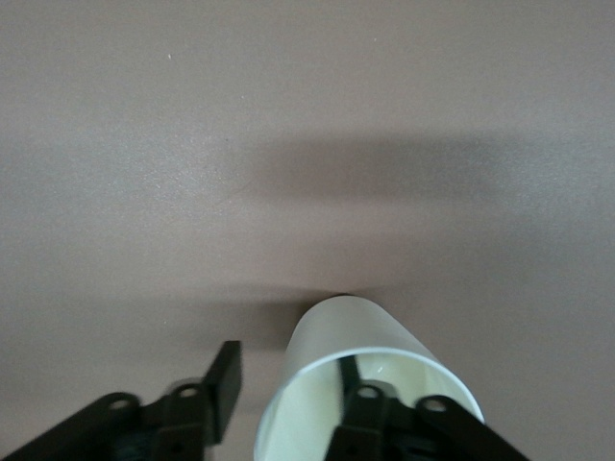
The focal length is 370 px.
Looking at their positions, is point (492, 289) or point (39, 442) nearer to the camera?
point (39, 442)

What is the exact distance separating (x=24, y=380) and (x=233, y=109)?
0.599 ft

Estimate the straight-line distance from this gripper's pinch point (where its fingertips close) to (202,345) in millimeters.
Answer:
58

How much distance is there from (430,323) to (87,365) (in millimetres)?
186

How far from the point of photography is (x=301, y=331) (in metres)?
0.166

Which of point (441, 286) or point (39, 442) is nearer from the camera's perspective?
point (39, 442)

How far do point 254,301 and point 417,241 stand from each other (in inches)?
3.56

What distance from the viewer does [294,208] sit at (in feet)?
0.617

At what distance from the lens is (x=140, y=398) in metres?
0.202

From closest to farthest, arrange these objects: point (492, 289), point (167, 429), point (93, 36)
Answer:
point (167, 429) → point (93, 36) → point (492, 289)

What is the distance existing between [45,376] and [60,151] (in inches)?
4.73

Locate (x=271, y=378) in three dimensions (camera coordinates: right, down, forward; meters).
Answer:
(-0.021, 0.079, 0.202)

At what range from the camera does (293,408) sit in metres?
0.166

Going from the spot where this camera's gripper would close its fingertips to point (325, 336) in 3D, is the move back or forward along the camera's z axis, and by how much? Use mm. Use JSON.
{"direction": "back", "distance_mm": 30}

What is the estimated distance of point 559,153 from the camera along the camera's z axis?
18.7 cm

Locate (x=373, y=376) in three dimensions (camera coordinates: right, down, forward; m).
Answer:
(0.034, 0.077, 0.200)

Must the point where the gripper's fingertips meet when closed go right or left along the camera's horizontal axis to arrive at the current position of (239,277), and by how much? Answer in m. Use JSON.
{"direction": "left", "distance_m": 0.026}

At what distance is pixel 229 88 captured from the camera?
0.178 m

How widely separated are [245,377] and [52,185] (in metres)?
0.139

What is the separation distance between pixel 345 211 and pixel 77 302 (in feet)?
0.482

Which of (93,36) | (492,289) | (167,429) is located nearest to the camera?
(167,429)

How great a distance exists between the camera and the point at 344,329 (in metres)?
0.136

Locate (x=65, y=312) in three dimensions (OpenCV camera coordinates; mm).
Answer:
(-128, 41, 193)

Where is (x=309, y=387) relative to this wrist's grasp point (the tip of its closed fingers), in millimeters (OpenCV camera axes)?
(10, 15, 24)

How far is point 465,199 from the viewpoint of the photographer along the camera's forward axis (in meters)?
0.190

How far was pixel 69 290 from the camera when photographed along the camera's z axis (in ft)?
0.629

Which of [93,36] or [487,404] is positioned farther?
[487,404]
